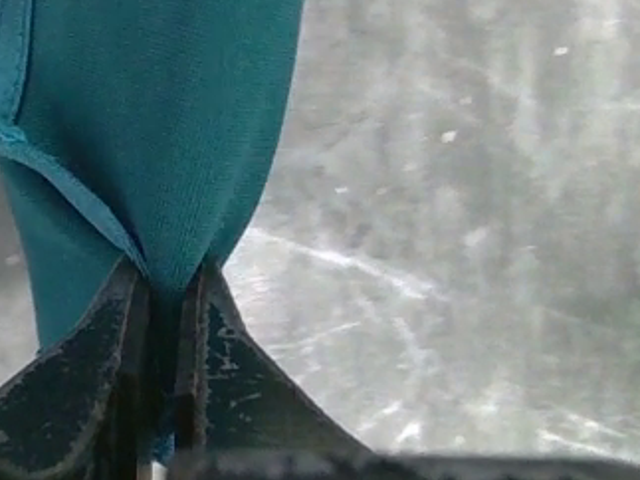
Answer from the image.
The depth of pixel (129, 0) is 0.120 metres.
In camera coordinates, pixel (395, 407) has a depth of 0.276 metres.
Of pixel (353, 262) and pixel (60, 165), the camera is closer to pixel (60, 165).
